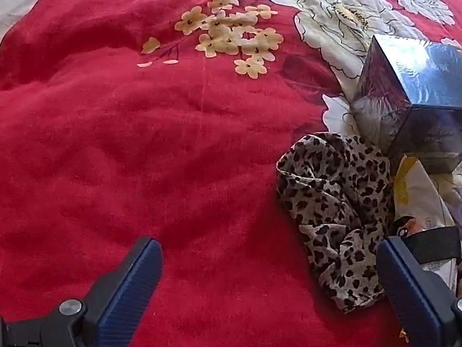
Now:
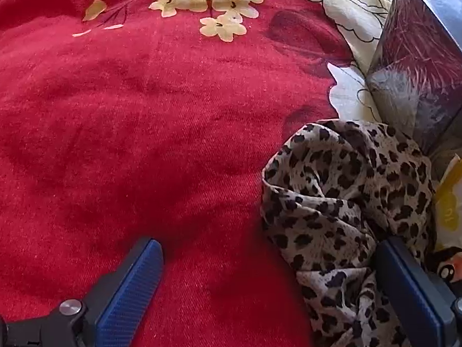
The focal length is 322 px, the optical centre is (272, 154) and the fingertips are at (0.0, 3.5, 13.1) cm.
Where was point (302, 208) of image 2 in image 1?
[299, 183]
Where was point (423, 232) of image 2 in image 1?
[383, 207]
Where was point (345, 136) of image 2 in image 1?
[331, 142]
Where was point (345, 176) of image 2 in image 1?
[331, 167]
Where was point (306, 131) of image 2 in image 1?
[305, 139]
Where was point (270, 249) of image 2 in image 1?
[282, 210]
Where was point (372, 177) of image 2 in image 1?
[347, 168]
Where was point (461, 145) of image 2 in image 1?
[410, 149]
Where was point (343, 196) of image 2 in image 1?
[329, 179]
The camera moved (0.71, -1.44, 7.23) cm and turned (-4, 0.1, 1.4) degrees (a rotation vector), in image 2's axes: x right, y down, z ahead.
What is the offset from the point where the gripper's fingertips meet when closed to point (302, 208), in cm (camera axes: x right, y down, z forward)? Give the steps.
Same point in image 1: (299, 183)
Lens distortion: small
With the camera's turn undone = (299, 183) rotated by (4, -0.1, -1.4) degrees = (299, 160)
Shift in y = 160 - 208 = -48 px
Pixels from centre = 160 - 154 = 6 px
Depth = (focal length * move down - pixels from centre * move ahead) / shift = (322 * (-1.44) - 6 * 7.23) / (-48) = (-463.68 - 43.38) / (-48) = -507.06 / (-48) = 10.6 cm
Right of the camera = (x - centre x) * depth / focal length = (302 - 272) * 10.6 / 322 = 1.0 cm
Down from the camera = (y - centre y) * depth / focal length = (208 - 154) * 10.6 / 322 = 1.8 cm
Offset = (right, down, depth) - fingertips = (1.0, 1.8, 10.6) - (0.0, 3.5, 13.1) = (1.0, -1.7, -2.5) cm
If I closed now, would that point be between the fingertips? no
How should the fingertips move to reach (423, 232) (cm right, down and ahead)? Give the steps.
Same point in image 1: (383, 207)
Lens distortion: too large to triangulate
Estimated depth ~ 11.1 cm
Right of the camera ~ 5.8 cm
Down from the camera ~ 3.0 cm
Offset = (right, down, depth) - fingertips = (5.8, 3.0, 11.1) - (0.0, 3.5, 13.1) = (5.8, -0.5, -2.0) cm
If I closed now, would that point be between the fingertips? no
